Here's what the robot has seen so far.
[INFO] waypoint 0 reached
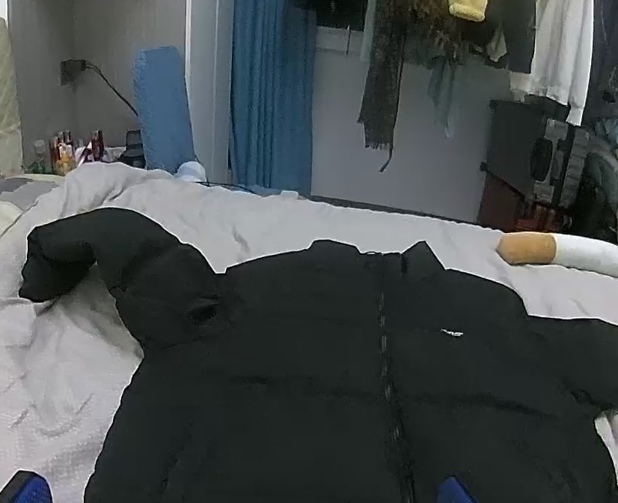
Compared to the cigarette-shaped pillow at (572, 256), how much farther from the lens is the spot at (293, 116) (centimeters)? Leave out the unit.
137.6
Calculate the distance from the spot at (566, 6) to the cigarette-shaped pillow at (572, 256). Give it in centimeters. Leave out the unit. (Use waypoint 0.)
97.0
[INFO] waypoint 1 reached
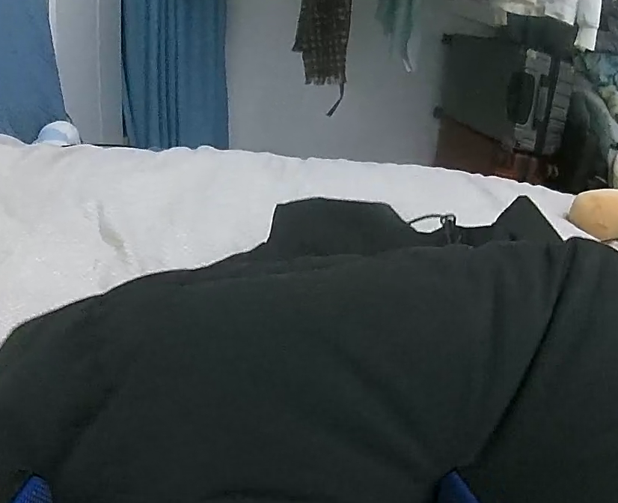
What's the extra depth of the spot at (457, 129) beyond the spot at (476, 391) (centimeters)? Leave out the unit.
184.1
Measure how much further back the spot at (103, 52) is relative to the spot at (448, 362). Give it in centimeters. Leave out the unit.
123.0
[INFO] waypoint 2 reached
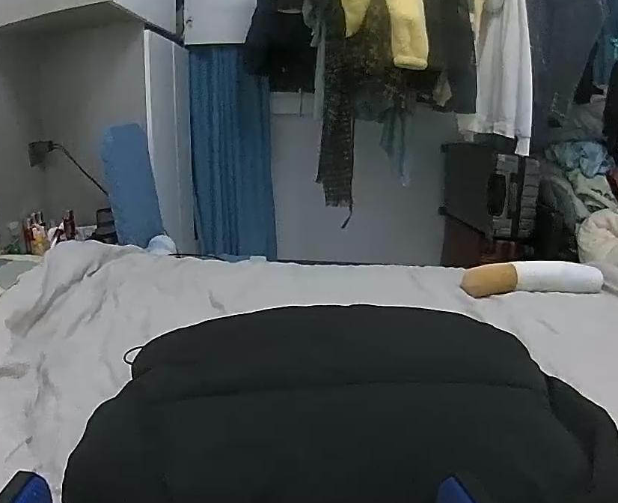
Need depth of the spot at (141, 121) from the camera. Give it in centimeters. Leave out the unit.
155.1
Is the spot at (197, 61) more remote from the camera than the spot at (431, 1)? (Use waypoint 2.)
Yes.
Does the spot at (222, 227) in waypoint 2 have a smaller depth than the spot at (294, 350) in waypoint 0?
No.
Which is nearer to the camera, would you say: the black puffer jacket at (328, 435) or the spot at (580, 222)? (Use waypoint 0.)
black puffer jacket at (328, 435)
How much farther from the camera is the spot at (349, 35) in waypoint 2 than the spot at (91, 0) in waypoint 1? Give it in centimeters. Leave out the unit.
31.1
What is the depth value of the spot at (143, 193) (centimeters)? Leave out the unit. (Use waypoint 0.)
103.0
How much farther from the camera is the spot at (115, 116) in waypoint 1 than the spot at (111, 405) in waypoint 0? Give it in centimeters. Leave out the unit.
114.4
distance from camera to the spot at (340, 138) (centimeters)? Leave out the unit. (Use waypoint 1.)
213.2
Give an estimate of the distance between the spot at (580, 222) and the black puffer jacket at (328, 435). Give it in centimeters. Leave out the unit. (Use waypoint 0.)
200.8
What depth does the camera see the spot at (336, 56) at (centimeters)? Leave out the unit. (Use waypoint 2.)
161.9
